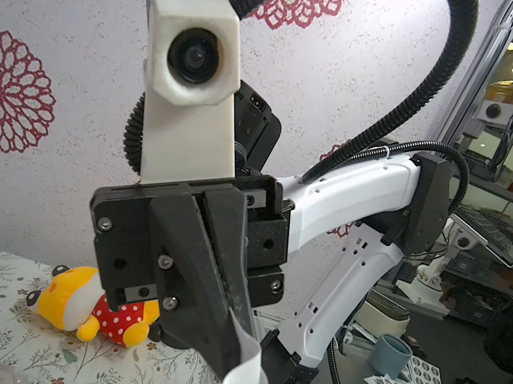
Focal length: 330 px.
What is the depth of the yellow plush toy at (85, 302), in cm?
51.9
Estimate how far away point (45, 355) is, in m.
0.487
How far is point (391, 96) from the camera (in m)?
0.634
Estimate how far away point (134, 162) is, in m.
0.168
